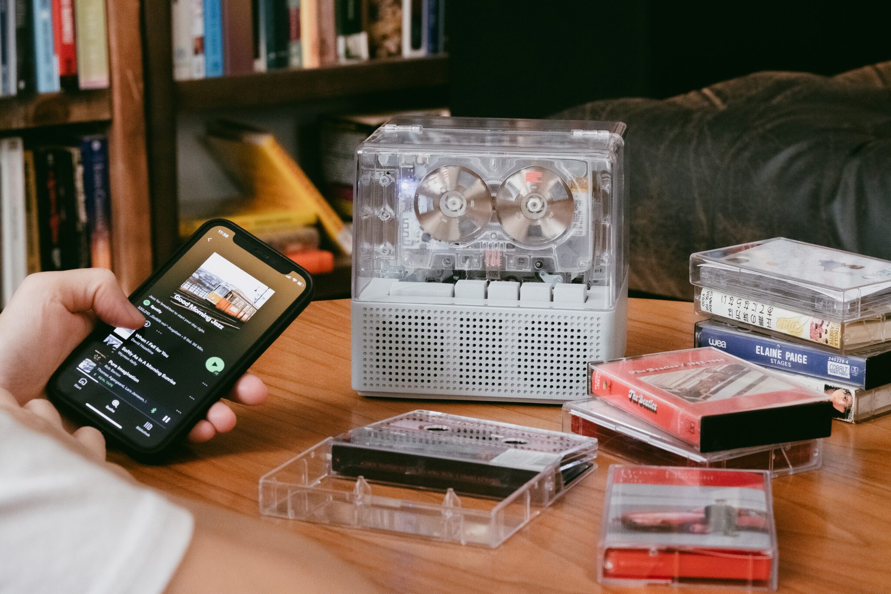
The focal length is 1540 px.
Looking at the picture, what's the actual width of the black phone case at (228,371) (cm)? Return JSON.
Answer: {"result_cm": 6.9}
Tell me how far into the scene the smartphone sits, measured from the camera. Use cm. Return JSON.
Answer: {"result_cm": 79.2}
The clear cassette case at (431,477) and the smartphone: which is the larger item? Return JSON.
Answer: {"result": "clear cassette case"}
Tell me how long the black phone case at (228,371) is, end to end. Use cm. Return JSON.
Answer: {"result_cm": 12.9}
the tape reel at (534,206) broader than 10 cm
Return JSON.
Answer: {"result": false}
Can the hand, opened 20 cm, get around the smartphone? Return JSON.
Answer: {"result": true}
Identify the one closer to the camera: the clear cassette case at (431,477) or the tape reel at (534,206). Return JSON.
Answer: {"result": "clear cassette case"}
I'm wondering how far the book on shelf at (272,174) is from the clear cassette case at (431,477). Use cm. Return JSON.
Answer: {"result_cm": 101.5}
